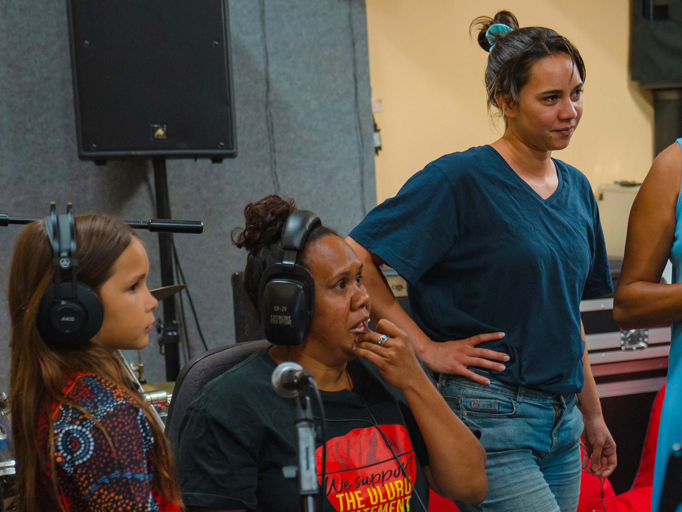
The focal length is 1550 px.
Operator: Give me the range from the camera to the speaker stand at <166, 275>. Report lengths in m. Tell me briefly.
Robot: About 4.60 m.
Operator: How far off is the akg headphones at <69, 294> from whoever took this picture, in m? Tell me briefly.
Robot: 2.31 m, roughly.
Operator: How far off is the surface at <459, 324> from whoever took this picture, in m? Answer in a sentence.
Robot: That's 2.81 m.
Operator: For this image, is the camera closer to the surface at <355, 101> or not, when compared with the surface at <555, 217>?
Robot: No.
